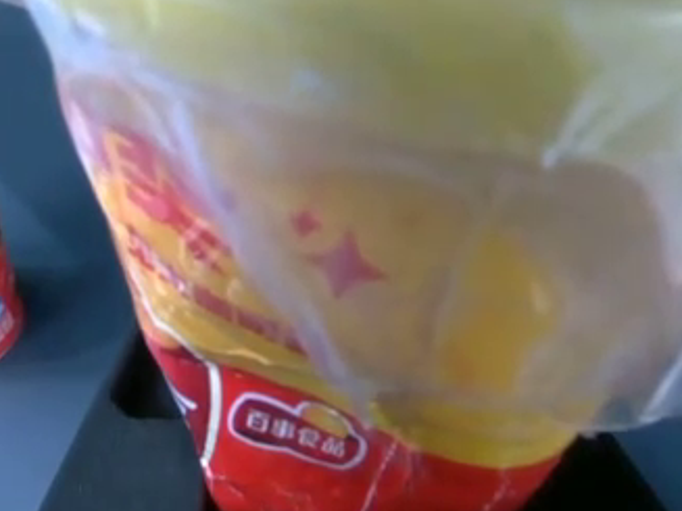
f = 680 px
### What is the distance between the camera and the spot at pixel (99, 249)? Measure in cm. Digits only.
36.8

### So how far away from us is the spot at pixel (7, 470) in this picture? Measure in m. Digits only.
0.313

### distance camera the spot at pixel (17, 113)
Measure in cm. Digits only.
41.2

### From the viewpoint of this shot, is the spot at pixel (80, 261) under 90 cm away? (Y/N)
Y.

